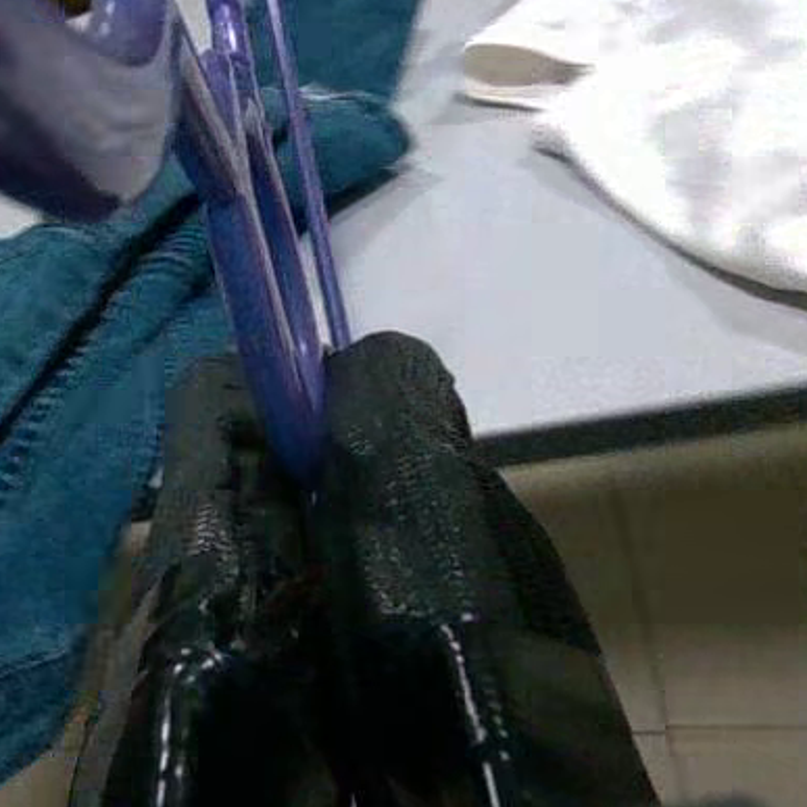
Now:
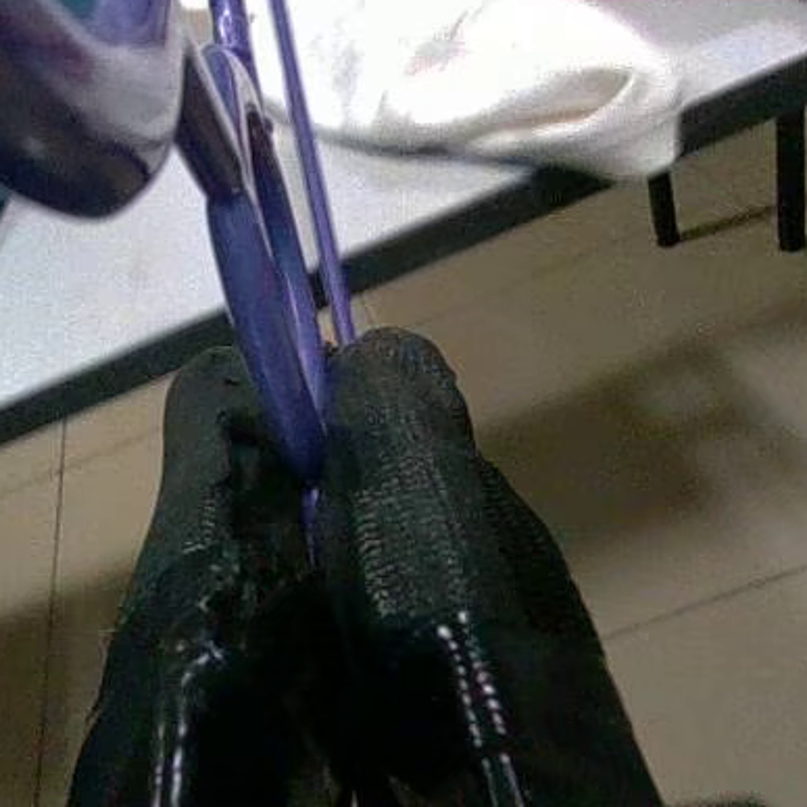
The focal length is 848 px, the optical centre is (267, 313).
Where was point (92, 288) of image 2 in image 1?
hidden
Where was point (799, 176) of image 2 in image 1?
out of view
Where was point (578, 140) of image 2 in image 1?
out of view
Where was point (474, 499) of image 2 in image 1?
on the gripper
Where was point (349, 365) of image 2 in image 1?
on the gripper
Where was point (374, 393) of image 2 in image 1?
on the gripper
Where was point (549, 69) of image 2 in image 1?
out of view
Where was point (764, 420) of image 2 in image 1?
out of view
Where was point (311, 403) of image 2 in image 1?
on the gripper
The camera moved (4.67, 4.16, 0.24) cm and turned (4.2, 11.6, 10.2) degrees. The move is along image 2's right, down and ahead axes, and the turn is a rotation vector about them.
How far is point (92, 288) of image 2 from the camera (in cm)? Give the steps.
Match in image 1: hidden, so can't triangulate
Depth: about 27.8 cm
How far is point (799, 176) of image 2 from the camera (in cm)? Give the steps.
Match in image 1: out of view, so can't triangulate
Depth: about 103.9 cm
